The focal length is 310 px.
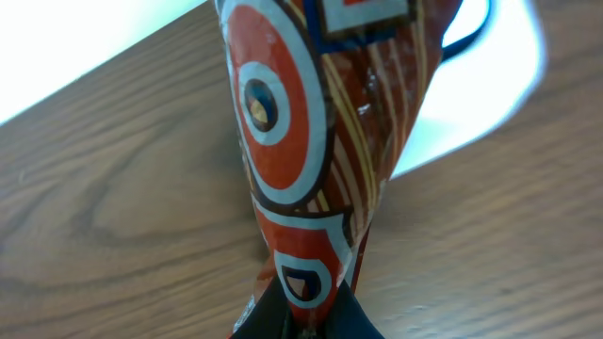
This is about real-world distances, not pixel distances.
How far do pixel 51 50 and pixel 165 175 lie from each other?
108 mm

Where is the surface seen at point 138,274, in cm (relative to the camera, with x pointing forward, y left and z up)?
(18.2, 10.0, -6.3)

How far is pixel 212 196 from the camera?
17.9 centimetres

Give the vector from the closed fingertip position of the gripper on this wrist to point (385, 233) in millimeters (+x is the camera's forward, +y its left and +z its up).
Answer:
(60, -43, 2)

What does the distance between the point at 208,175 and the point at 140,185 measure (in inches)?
1.83

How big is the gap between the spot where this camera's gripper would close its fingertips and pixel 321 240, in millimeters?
45

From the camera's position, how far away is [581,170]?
14.0cm

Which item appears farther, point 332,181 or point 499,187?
point 499,187

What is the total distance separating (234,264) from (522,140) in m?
0.162

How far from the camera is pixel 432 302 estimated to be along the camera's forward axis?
14.7 cm

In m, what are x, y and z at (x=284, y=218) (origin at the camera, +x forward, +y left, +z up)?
(0.056, 0.004, -0.009)

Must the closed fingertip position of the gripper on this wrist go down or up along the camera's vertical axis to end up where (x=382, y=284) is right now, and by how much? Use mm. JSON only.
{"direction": "down", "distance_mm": 24}

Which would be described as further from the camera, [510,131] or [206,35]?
[206,35]

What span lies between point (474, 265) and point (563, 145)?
7.1 cm

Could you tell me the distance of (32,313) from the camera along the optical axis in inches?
7.66

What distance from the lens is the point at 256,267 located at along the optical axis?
0.168m

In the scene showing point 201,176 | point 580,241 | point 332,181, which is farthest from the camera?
point 201,176

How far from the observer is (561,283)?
0.137 metres

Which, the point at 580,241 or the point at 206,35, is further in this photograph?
the point at 206,35

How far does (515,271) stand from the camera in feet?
0.462

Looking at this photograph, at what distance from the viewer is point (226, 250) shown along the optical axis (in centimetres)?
17.3

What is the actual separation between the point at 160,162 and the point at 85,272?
85 mm

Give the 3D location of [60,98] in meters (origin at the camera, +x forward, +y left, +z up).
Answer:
(0.214, 0.172, 0.050)

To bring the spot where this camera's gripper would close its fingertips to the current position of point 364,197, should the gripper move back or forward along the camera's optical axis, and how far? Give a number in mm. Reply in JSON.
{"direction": "back", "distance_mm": 39}

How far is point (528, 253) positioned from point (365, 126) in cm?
13.7

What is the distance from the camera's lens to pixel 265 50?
5.0 centimetres

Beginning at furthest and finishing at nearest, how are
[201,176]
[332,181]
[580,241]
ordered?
[201,176] → [580,241] → [332,181]
